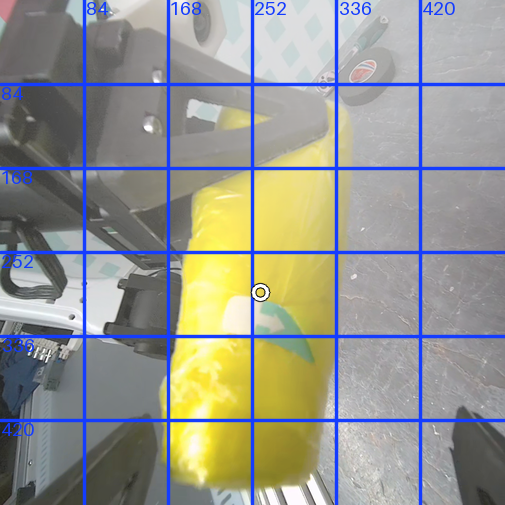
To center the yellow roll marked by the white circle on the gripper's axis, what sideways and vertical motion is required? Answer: Left 1.3 cm / up 3.5 cm
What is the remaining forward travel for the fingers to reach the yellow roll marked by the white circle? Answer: Approximately 2.4 cm
